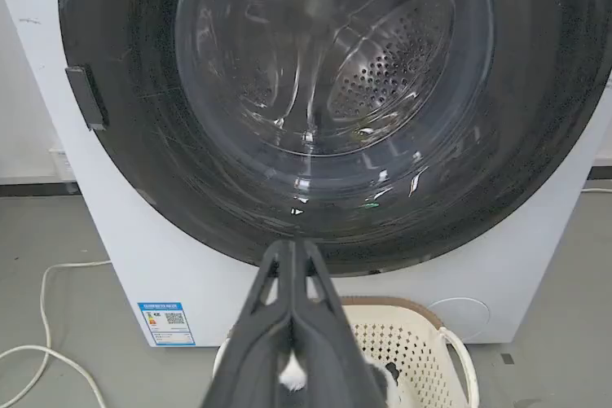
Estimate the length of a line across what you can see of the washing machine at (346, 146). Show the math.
Physical span ≈ 59.3 cm
Edges: (64, 146), (598, 146)
Span in the image = 598 − 64 = 534 px
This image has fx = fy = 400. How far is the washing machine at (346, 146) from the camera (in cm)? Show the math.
Depth = focal length × physical span / span in the image = 400 × 59.3 / 534 = 44.4 cm
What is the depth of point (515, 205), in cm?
41.8
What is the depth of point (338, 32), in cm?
40.3
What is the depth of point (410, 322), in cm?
56.9
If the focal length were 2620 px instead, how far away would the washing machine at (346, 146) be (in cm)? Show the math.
Depth = focal length × physical span / span in the image = 2620 × 59.3 / 534 = 290.9 cm
